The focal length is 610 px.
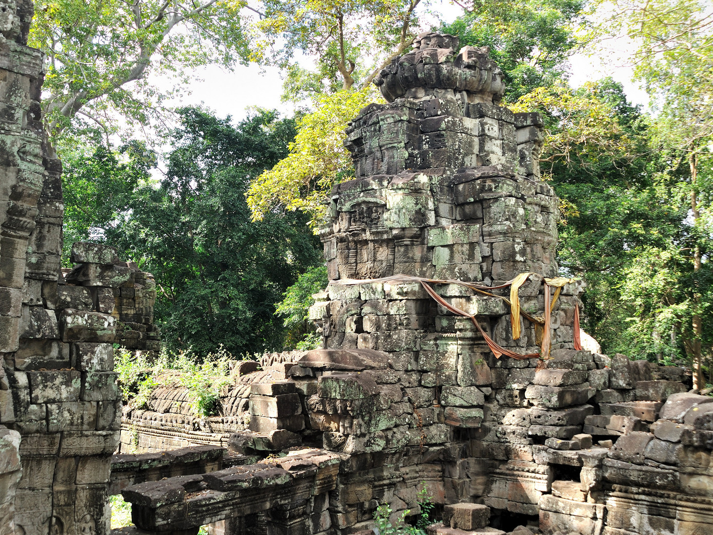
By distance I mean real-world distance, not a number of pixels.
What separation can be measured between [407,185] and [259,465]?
430 centimetres

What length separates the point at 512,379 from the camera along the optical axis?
26.8 ft

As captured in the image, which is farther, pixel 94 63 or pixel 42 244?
pixel 94 63

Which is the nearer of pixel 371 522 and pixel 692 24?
pixel 371 522

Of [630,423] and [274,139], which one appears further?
[274,139]

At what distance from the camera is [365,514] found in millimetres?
7208

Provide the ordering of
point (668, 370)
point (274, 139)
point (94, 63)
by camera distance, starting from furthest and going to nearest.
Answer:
point (274, 139) > point (94, 63) > point (668, 370)

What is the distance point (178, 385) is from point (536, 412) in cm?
745

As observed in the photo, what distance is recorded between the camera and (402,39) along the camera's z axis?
18.2m

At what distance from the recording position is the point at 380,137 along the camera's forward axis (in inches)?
368

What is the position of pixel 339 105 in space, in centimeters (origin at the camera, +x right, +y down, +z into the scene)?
(-45, -419, 1580)

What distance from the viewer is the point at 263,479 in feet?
20.0

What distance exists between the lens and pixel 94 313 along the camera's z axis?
556cm

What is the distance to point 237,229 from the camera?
63.7ft

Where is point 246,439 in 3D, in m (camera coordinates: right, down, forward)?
(-1.36, 2.14, 7.55)

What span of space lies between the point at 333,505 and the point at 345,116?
11.1m

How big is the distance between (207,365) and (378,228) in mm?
5237

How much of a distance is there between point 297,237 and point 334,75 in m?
5.45

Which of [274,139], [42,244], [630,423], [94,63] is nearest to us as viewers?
[42,244]

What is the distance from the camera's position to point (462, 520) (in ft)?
22.0

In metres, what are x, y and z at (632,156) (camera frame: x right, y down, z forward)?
(7.33, -2.96, 16.42)

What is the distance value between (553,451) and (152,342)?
10.8 meters

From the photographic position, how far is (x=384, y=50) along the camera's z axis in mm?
18965
